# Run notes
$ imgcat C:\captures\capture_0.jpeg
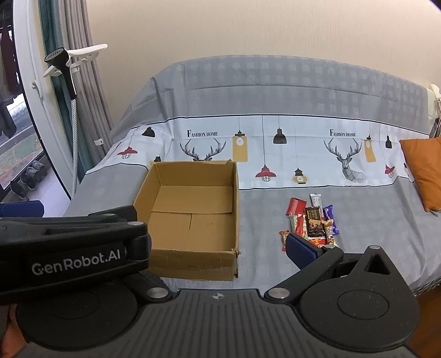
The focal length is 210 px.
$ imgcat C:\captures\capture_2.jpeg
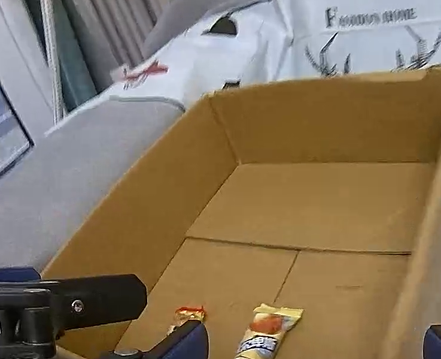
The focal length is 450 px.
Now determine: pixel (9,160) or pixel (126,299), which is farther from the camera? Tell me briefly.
That's pixel (9,160).

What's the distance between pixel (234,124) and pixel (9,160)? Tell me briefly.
It comes to 250.6 cm.

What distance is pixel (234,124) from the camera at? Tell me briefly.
52.6 cm from the camera.

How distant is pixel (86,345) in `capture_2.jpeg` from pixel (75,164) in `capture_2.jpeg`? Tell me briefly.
My estimate is 18.8 cm.

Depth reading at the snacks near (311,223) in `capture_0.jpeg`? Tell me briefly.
I'd say 57.6 cm.

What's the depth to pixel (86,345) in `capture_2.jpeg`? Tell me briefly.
34.4 cm from the camera.

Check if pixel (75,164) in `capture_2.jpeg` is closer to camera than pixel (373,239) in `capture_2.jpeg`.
no

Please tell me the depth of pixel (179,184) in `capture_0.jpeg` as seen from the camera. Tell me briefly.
About 73.5 cm from the camera.

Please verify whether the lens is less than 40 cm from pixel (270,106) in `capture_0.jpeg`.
no

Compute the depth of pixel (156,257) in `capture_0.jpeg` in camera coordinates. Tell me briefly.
Pixel (156,257) in `capture_0.jpeg` sits about 44.5 cm away.

